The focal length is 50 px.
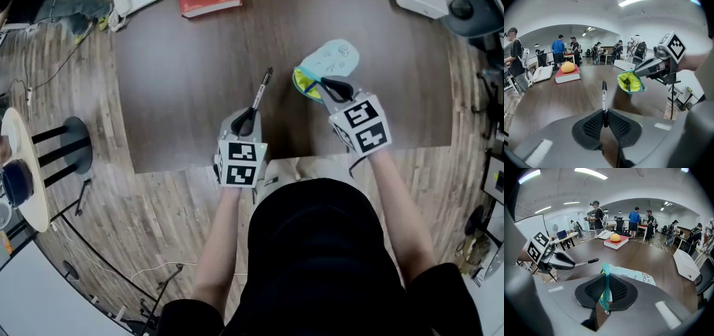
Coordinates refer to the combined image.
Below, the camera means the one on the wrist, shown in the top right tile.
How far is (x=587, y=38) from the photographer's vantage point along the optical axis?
15.466ft

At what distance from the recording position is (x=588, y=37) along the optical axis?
15.438 ft

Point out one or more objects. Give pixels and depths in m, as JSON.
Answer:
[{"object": "black pen", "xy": [604, 94], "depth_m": 0.141}]

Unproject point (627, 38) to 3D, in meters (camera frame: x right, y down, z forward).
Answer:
(1.184, -2.747, 2.627)

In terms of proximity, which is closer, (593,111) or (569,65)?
(593,111)

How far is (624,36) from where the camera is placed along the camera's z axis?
2727mm

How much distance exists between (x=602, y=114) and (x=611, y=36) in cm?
494.0

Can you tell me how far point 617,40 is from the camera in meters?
3.16

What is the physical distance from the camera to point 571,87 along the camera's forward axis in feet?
0.88

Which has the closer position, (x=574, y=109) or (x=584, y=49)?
(x=574, y=109)

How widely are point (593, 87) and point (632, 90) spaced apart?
0.673ft

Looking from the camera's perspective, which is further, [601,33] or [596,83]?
[601,33]

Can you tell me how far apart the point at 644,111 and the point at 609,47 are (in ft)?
15.48

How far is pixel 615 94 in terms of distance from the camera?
0.27 metres

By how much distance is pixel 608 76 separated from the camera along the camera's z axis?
1.513 ft

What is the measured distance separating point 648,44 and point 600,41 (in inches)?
172.25

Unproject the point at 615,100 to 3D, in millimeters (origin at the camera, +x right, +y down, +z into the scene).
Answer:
(30, 76, 240)

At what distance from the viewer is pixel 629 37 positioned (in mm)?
2555
